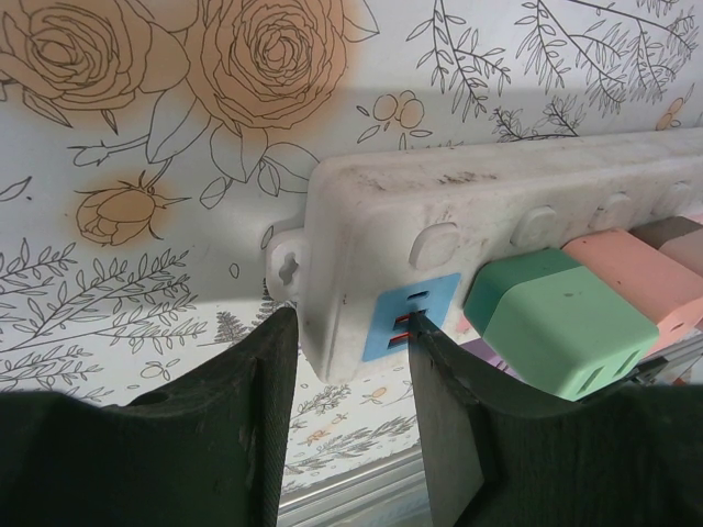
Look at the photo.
Operator: Can you tell if pixel (298, 415) is closer to the camera than the green plug seen at (555, 318)?
Robot: nope
Operator: Looking at this photo, what's the depth of pixel (487, 427)? Use cm.
Robot: 6.1 cm
Operator: What's the distance from my viewpoint to pixel (292, 59)? Use cm.
Robot: 10.6 cm
Operator: Determine whether pixel (154, 178) or pixel (590, 186) is closer to the camera.
Robot: pixel (154, 178)
Operator: Pixel (122, 222) is how far from the camera? Use cm.
Robot: 11.2 cm
Operator: What is the direct line distance between pixel (298, 415) and pixel (154, 178)? Use cm.
Robot: 14.8 cm
